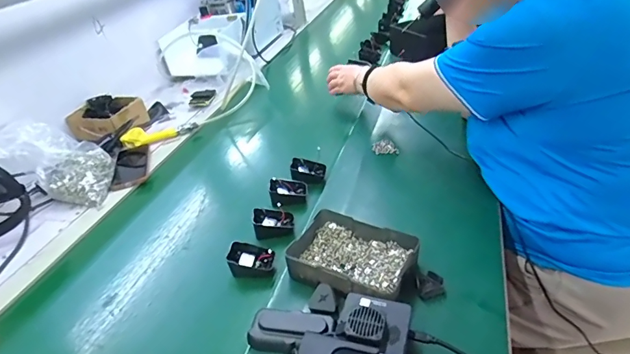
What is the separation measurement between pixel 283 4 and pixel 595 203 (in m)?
1.457

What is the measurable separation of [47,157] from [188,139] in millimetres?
307

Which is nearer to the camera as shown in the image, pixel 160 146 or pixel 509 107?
pixel 509 107

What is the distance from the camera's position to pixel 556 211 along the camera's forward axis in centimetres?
63.6

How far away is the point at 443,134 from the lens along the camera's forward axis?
840 millimetres

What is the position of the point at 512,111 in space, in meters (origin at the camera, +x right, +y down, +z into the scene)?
(0.295, -0.098, 0.632)

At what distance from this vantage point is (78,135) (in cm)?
103.1

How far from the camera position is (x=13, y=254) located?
0.724m

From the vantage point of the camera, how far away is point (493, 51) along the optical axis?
610 mm

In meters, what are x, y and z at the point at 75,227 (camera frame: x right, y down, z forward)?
(-0.449, 0.095, 0.772)

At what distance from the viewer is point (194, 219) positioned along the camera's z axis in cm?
76.5

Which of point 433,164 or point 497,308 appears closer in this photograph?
point 497,308

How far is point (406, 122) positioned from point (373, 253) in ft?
1.349

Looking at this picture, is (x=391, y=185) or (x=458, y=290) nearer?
(x=458, y=290)

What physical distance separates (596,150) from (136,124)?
983 millimetres

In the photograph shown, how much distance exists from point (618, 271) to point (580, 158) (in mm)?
189

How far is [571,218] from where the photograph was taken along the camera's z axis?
2.061 ft

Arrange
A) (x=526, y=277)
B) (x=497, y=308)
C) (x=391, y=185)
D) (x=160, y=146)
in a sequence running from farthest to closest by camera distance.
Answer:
1. (x=160, y=146)
2. (x=391, y=185)
3. (x=526, y=277)
4. (x=497, y=308)

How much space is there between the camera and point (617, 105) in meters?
0.561

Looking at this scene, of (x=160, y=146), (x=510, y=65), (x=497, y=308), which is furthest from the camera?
(x=160, y=146)

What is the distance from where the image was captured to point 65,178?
827 mm

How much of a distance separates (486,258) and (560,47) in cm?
31.2

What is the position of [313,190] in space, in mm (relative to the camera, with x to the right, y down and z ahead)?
(-3, 26, 785)
